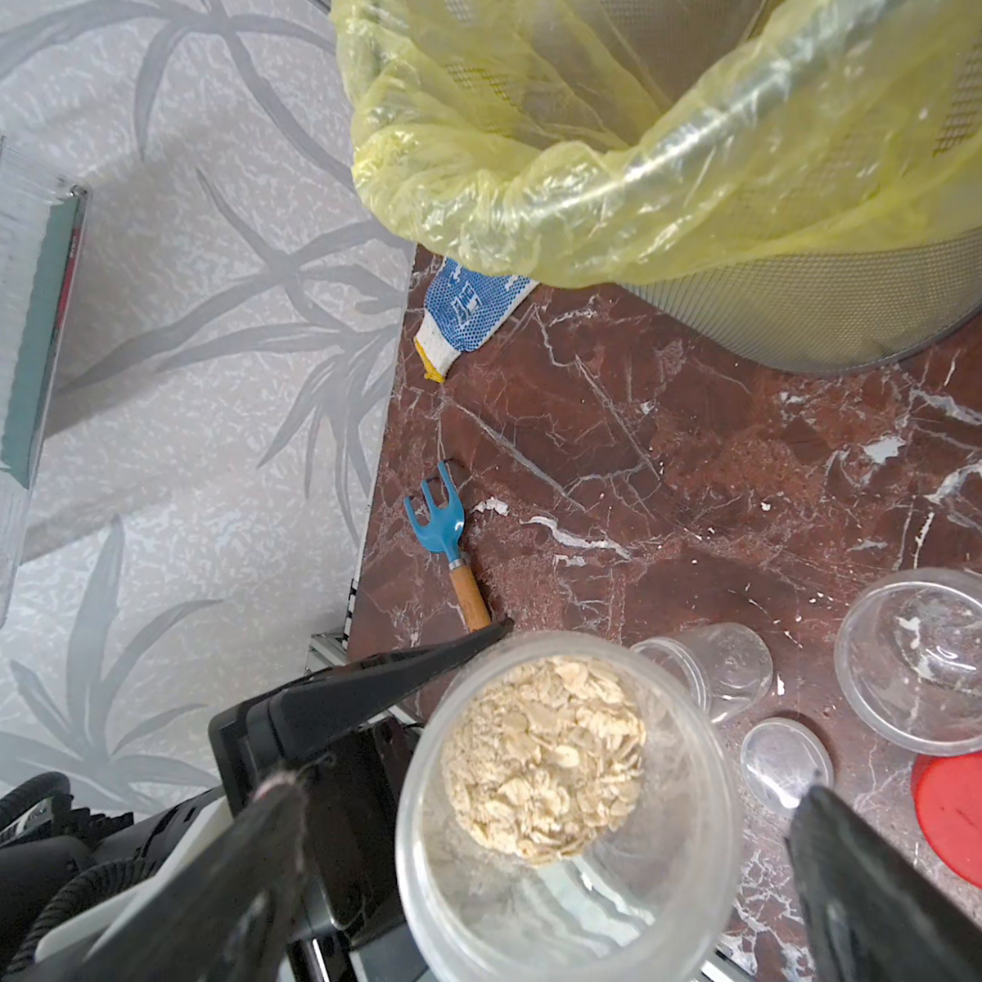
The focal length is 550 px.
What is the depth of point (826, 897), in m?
0.084
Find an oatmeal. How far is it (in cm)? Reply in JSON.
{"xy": [544, 757], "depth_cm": 15.5}
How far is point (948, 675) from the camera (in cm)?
22.0
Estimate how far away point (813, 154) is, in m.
0.133
